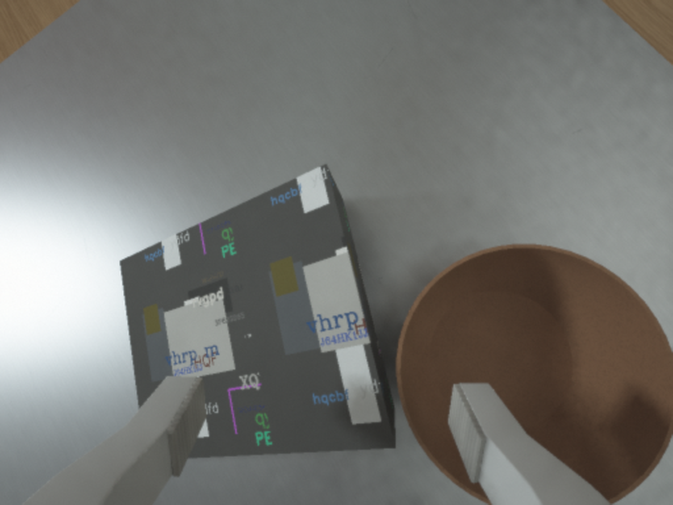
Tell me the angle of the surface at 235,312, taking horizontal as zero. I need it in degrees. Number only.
21
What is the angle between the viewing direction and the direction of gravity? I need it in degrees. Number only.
12
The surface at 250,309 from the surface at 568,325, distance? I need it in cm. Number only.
14
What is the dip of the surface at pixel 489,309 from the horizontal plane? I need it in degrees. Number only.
0
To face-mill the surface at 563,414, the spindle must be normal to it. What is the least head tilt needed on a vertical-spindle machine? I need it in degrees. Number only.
47
